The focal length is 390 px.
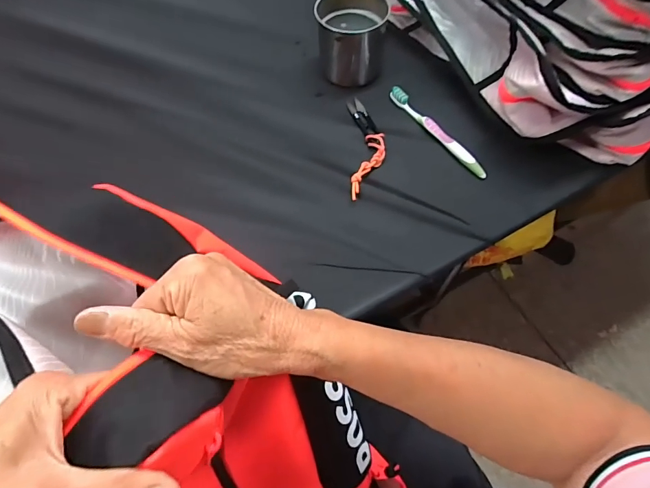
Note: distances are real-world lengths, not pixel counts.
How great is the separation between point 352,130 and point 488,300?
0.844 m

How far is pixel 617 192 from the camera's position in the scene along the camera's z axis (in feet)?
3.217

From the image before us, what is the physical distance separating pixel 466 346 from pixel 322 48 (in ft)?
1.586

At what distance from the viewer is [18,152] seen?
0.607 m

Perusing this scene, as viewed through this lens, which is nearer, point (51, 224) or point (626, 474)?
point (626, 474)

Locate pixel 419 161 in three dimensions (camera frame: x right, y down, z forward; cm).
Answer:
(12.9, -11.3, 52.9)

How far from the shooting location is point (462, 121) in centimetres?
58.3

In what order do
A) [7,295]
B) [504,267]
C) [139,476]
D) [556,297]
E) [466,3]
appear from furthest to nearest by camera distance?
[556,297] → [504,267] → [466,3] → [7,295] → [139,476]

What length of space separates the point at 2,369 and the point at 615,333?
4.673 ft

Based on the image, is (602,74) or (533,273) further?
(533,273)

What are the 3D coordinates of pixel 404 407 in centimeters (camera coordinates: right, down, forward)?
(5.1, 10.6, 25.1)

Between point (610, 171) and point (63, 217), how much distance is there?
31.78 inches

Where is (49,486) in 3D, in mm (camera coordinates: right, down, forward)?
(-119, 105, 168)

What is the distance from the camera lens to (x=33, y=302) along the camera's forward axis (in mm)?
396

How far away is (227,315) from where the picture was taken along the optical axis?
0.217 meters

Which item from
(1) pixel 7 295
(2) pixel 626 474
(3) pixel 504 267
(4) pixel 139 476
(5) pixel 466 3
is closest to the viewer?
(4) pixel 139 476

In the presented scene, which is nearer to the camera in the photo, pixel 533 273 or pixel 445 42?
pixel 445 42

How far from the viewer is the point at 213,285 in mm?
220

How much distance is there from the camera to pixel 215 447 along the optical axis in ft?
0.727

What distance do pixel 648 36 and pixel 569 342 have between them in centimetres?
101.2

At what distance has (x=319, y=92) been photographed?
592 mm

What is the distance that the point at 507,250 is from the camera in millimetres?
734

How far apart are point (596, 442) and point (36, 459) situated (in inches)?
11.99
